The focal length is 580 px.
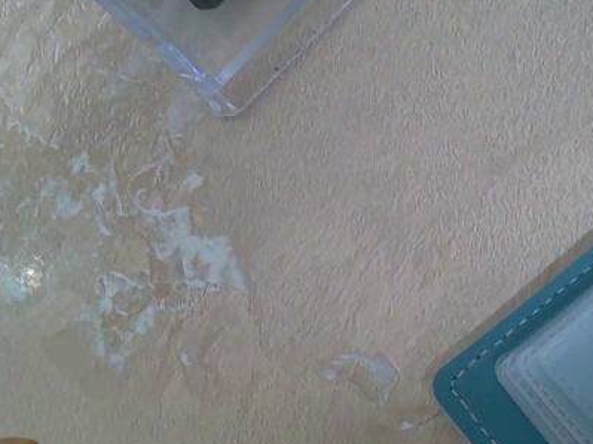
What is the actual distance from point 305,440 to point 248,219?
4.9 cm

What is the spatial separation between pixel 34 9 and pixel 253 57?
0.066 meters

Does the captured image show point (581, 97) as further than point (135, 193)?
No

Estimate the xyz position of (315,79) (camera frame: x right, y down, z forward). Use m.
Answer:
(0.004, -0.031, 0.129)

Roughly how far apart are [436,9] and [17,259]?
0.117m

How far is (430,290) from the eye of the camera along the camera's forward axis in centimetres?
11.4

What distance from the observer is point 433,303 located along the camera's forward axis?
0.114 metres

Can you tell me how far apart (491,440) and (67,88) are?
129 mm

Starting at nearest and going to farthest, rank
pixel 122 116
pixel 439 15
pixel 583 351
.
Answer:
pixel 583 351, pixel 439 15, pixel 122 116

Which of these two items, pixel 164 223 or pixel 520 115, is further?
pixel 164 223

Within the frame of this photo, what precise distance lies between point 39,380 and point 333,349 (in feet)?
0.245

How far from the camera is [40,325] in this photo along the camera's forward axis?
0.471ft

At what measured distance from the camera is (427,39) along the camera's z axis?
12.2cm

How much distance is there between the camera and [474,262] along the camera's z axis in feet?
0.369

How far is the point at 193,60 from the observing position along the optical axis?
0.139 metres

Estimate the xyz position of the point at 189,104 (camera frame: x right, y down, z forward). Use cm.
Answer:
(-2.5, -2.7, 13.8)

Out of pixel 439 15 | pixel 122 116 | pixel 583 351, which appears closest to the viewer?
pixel 583 351

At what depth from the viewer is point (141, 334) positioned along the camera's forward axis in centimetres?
13.4

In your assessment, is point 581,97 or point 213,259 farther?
point 213,259

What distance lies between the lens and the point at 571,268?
4.15 inches

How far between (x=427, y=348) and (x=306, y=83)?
6.2 centimetres

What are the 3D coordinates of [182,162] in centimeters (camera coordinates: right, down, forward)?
(-2.6, -1.4, 13.7)

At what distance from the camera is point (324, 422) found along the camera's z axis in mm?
118
